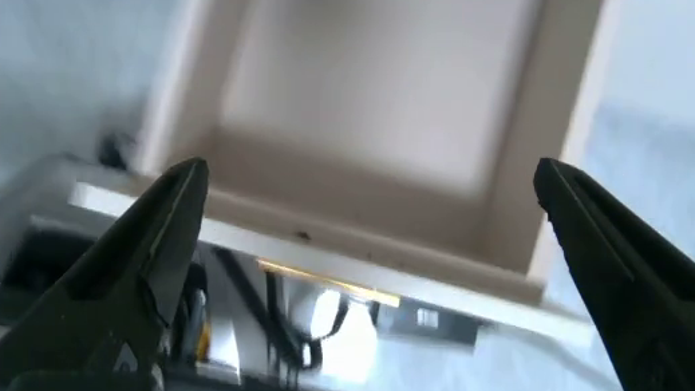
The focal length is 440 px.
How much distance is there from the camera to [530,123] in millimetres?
467

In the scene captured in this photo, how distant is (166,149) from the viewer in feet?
1.218

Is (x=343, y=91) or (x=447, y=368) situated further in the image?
(x=447, y=368)

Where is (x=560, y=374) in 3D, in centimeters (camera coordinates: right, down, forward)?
(42.2, 35.4, 87.8)

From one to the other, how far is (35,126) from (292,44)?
2.122ft

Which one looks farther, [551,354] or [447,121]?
[551,354]

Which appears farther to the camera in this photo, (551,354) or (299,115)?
(551,354)

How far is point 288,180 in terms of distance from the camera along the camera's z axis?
51.0cm

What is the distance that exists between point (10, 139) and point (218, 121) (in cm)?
62.3

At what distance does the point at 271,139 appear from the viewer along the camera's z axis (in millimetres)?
508

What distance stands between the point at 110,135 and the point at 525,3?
2.496ft

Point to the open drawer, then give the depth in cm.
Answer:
[371, 74], 51.2 cm

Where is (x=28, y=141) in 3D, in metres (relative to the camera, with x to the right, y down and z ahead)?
(-0.627, -0.107, 0.845)

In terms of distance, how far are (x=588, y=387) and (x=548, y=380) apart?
0.080 m

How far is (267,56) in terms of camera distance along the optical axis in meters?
0.503

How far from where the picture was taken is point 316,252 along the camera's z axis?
0.320m

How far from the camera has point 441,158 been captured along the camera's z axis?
51.6 centimetres

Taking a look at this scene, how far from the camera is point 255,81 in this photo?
50.4 centimetres
